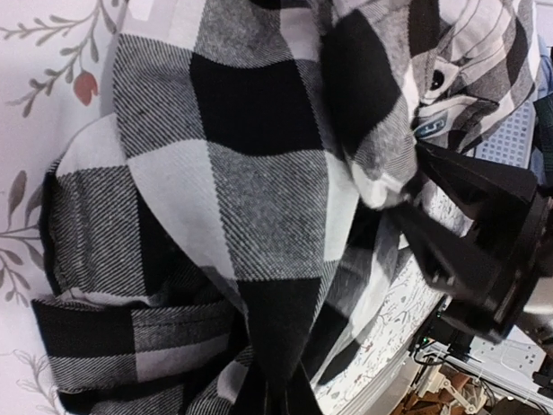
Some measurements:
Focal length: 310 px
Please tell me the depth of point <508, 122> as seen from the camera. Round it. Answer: ~0.40 m
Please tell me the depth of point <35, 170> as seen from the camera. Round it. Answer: ~0.07 m
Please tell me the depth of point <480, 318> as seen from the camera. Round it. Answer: ~0.13 m
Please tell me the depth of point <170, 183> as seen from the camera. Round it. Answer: ~0.07 m
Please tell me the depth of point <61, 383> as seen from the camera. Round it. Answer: ~0.09 m
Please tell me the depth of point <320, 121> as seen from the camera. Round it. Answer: ~0.09 m
